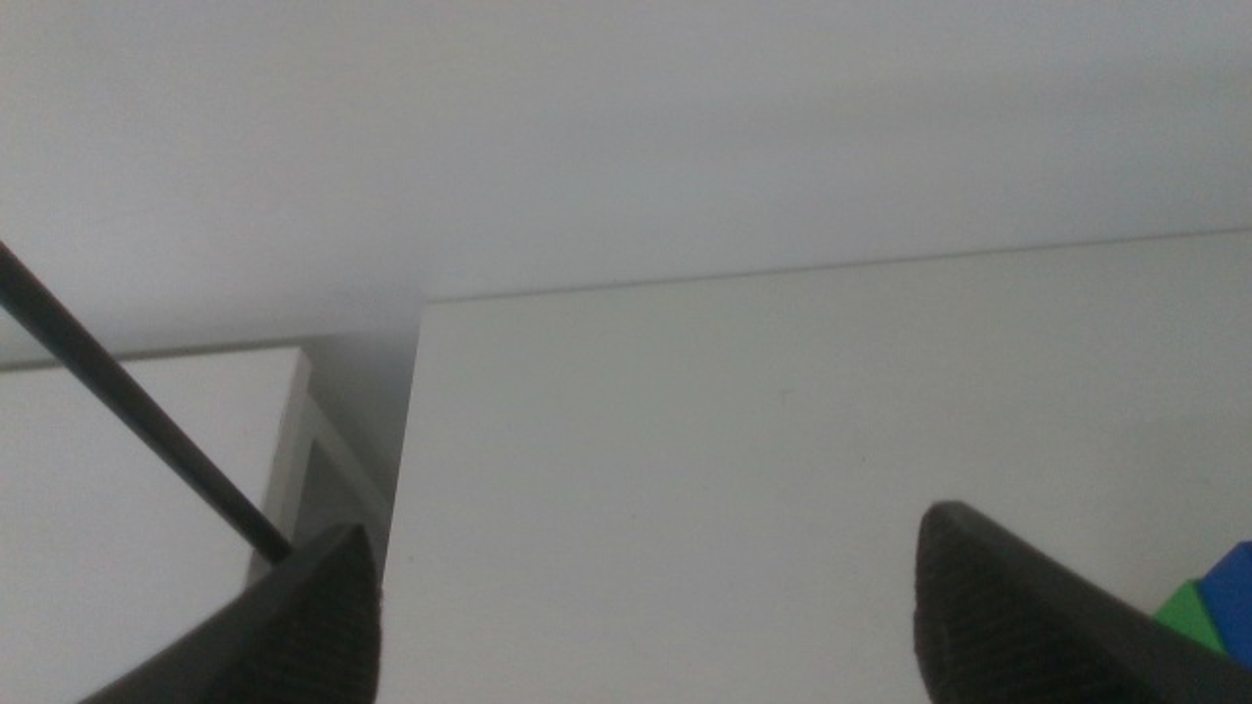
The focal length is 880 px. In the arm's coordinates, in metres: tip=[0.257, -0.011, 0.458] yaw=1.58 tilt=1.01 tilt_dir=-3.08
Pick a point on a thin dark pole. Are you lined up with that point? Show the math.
Thin dark pole: pixel (28, 300)
Where the gripper would land if it went straight down: below the image
Offset right in the image ≈ -0.273 m
Offset up in the image ≈ 0.206 m
Image right, in the arm's axes = (cos(yaw), sin(yaw)) = (cos(1.58), sin(1.58)) = (-0.009, 1.000)
Image up, in the arm's axes = (-sin(yaw), cos(yaw)) = (-1.000, -0.009)
Move = offset right × image right + offset up × image up = -0.273 × (-0.009, 1.000) + 0.206 × (-1.000, -0.009) = (-0.204, -0.275) m
Goal = tip + move = (0.257, -0.011) + (-0.204, -0.275) = (0.053, -0.286) m
Length of the move = √((-0.204)² + (-0.275)²) = 0.342 m
Lined up (within 0.02 m)? 0.342 ≥ 0.02, so no
